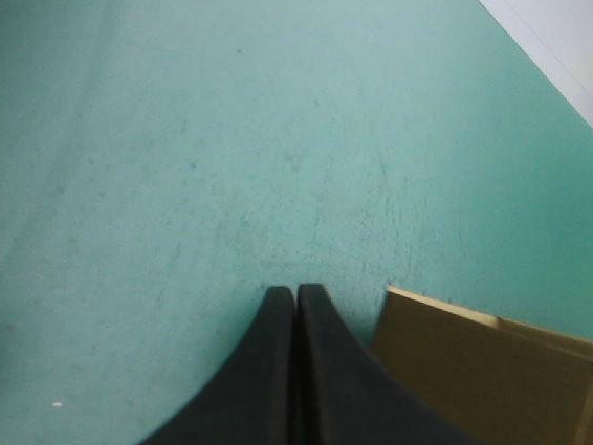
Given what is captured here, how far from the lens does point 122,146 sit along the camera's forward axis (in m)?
0.26

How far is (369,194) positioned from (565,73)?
8.644 ft

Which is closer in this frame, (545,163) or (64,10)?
(64,10)

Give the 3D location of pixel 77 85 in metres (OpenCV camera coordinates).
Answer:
(-0.107, -0.067, 0.250)

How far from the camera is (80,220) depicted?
0.791 ft

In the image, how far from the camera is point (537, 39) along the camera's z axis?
242.5cm

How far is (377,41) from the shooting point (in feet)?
1.38

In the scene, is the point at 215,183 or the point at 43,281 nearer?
the point at 43,281

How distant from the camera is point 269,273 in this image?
0.31m

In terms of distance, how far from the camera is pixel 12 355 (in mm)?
216

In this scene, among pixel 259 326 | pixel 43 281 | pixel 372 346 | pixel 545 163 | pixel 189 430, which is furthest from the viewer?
pixel 545 163

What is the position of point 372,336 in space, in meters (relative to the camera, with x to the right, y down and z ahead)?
(0.051, 0.076, 0.356)

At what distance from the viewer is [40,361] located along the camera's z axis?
0.729ft

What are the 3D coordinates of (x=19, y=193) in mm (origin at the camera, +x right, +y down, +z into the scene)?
(-121, -13, 226)

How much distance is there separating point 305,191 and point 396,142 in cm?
11.3

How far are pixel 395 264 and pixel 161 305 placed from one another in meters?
0.19

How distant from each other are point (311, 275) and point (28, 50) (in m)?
0.20

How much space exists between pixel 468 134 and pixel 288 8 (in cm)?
22.4

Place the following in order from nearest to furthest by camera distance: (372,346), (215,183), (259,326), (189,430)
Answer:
(189,430) → (259,326) → (215,183) → (372,346)

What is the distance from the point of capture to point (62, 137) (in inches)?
9.51

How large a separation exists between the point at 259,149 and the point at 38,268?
0.471 ft

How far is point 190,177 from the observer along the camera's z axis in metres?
0.28
